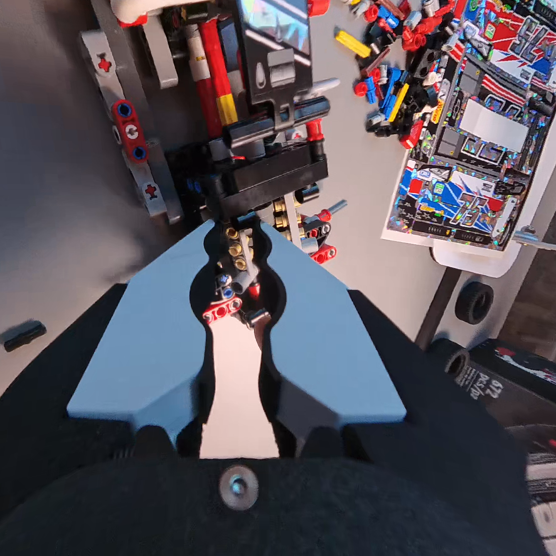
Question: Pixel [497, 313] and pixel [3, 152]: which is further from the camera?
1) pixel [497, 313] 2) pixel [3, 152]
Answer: 1) pixel [497, 313]

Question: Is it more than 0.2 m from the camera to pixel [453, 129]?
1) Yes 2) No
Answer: 1) Yes

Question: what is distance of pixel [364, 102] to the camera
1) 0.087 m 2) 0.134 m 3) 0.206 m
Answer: 3) 0.206 m

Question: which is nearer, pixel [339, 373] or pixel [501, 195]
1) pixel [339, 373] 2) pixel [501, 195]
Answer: 1) pixel [339, 373]

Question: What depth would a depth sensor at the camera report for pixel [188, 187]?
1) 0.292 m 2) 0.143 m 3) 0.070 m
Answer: 2) 0.143 m

